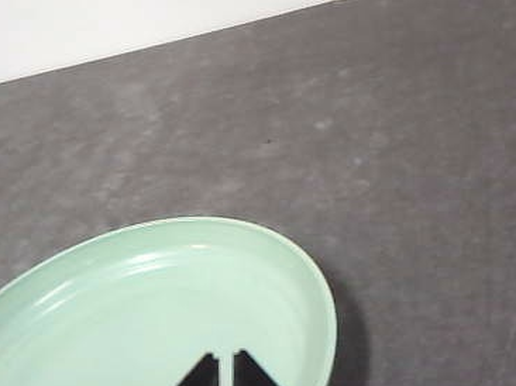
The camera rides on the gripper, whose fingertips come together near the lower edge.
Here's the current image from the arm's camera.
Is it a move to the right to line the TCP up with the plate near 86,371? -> No.
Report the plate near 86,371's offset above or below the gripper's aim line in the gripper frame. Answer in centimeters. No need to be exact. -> 11 centimeters down.
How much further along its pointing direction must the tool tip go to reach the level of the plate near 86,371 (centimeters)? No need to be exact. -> Roughly 16 centimeters.
